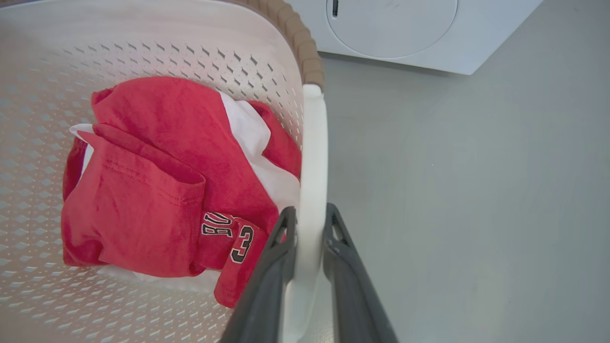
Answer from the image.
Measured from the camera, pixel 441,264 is 22.6 cm away.
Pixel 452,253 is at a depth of 22.5 cm.
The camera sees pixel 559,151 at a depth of 22.2 cm.
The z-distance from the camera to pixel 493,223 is 22.3 cm.
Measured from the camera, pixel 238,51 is 14.2 cm away.
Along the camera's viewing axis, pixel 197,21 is 12.5 cm out.
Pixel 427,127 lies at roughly 24.1 cm from the camera.
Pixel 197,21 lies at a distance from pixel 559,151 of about 33.4 cm.
